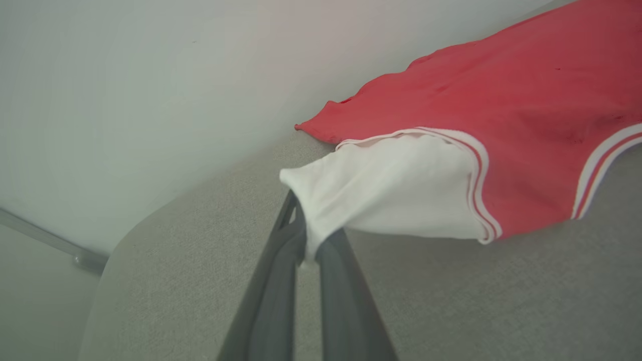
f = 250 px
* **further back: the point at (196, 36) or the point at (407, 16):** the point at (407, 16)
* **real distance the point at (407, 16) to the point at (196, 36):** 43.7 cm
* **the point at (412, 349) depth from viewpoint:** 17.7 cm
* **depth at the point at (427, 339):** 17.9 cm
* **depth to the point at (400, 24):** 53.8 cm
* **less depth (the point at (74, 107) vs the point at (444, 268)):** the point at (444, 268)
